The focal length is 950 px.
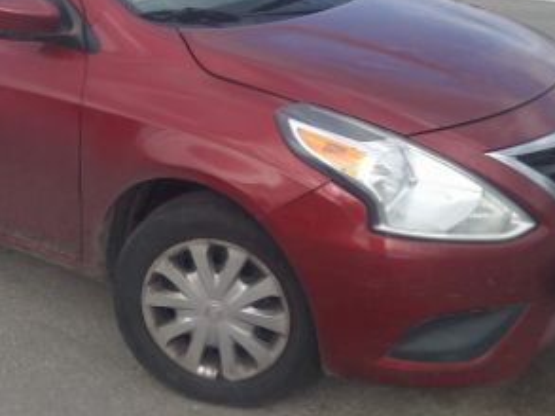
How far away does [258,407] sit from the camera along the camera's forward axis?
9.80 ft

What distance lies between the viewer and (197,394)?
3004 mm

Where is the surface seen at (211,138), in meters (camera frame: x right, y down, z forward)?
(-0.19, -0.20, 2.69)

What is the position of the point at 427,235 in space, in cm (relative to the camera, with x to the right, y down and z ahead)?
(39, 7, 255)

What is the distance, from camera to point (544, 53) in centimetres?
333

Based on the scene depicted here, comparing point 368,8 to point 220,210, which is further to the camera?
point 368,8

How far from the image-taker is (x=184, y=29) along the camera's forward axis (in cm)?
295

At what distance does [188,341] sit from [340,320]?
568 mm

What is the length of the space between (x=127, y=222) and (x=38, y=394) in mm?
624

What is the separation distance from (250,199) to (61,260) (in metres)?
0.91

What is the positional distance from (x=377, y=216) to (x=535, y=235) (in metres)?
0.42

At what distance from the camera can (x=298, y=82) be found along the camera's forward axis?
8.96 feet

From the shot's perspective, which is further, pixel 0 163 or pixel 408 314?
pixel 0 163

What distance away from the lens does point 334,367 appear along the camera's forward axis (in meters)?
2.79

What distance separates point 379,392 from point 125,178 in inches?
41.8

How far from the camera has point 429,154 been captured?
102 inches

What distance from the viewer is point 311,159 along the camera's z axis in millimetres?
2589

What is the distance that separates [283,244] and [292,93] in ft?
1.41

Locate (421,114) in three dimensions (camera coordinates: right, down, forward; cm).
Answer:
(39, -26, 267)

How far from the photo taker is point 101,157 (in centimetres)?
292

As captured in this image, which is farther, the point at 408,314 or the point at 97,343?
the point at 97,343
